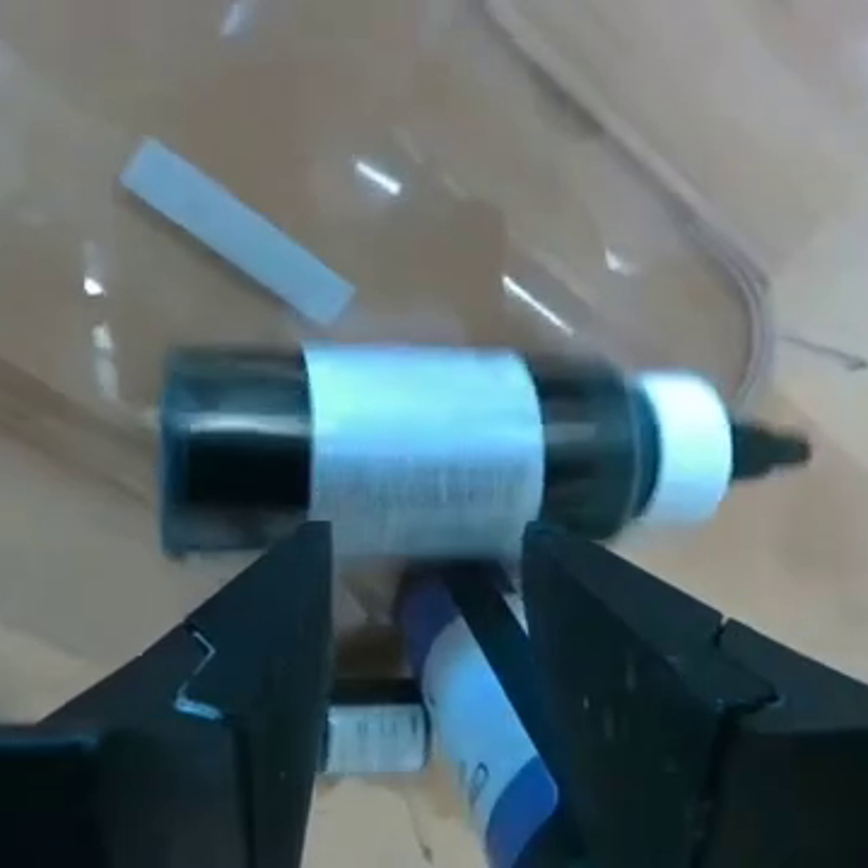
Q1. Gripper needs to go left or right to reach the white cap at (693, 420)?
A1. Should be right.

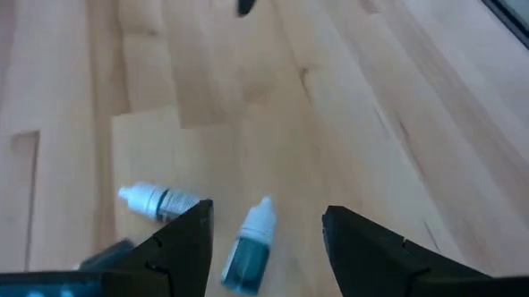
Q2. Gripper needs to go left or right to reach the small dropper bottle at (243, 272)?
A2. Should be left.

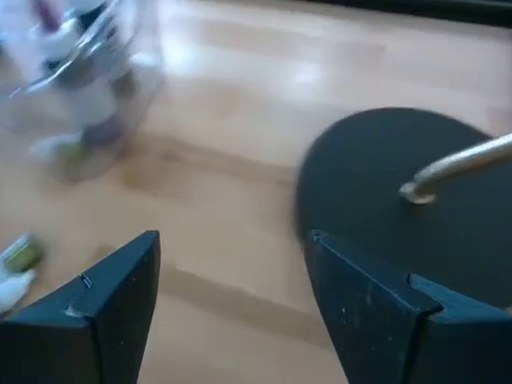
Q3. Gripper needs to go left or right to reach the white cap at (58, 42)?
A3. Should be left.

